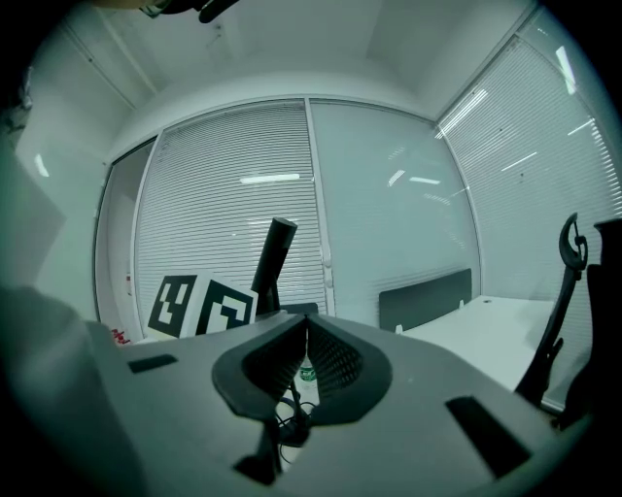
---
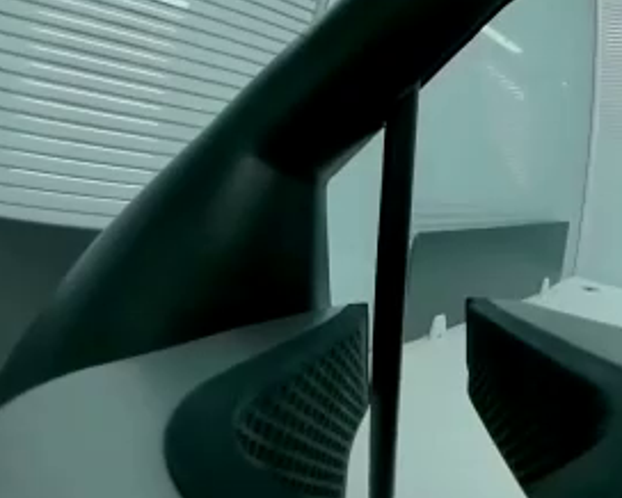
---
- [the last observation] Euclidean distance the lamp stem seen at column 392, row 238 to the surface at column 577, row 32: 139 centimetres
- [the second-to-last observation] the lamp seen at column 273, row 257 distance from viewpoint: 23 centimetres
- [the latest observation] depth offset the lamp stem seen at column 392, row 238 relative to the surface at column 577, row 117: -82 centimetres
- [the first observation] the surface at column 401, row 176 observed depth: 77 centimetres
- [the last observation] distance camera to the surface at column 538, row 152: 86 centimetres
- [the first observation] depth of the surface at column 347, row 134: 79 centimetres
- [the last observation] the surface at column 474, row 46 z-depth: 64 centimetres
